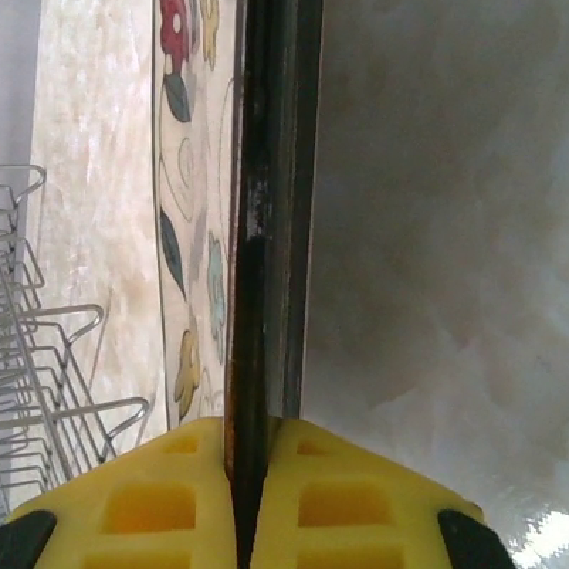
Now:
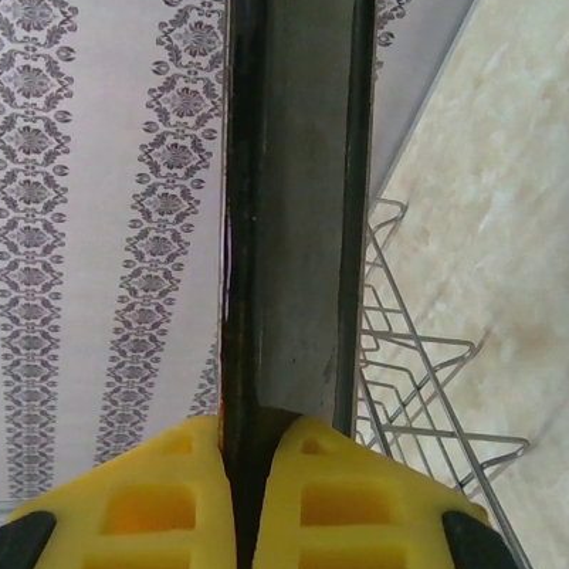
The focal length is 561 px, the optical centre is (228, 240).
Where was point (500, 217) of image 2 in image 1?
[96, 165]
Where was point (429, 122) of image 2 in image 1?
[42, 72]
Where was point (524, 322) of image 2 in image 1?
[127, 274]
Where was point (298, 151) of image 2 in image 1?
moved
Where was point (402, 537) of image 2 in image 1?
on the gripper
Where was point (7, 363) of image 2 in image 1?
out of view
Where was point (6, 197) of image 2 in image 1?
out of view
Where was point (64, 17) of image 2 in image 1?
out of view
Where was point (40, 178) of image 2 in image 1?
out of view
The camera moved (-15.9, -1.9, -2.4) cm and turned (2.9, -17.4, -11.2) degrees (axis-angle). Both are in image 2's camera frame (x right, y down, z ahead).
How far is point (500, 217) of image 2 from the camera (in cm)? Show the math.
In image 1: (96, 165)
Lens distortion: small
Without the rotation = (96, 165) rotated by (-2.9, 17.4, 11.2) degrees = (282, 188)
Parallax in x = 282 - 500 = -218 px
Pixels from centre = 282 - 228 = 54 px
Depth = (focal length * move right - pixels from centre * move ahead) / parallax = (561 * (-15.9) - 54 * (-2.4)) / (-218) = (-8919.9 - (-129.6)) / (-218) = -8790.3 / (-218) = 40.3 cm
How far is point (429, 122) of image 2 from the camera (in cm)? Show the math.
In image 1: (42, 72)
Lens distortion: small
Without the rotation = (42, 72) rotated by (-2.9, 17.4, 11.2) degrees = (250, 94)
Parallax in x = 250 - 429 = -179 px
Pixels from centre = 250 - 228 = 22 px
Depth = (focal length * move right - pixels from centre * move ahead) / parallax = (561 * (-15.9) - 22 * (-2.4)) / (-179) = (-8919.9 - (-52.8)) / (-179) = -8867.1 / (-179) = 49.5 cm
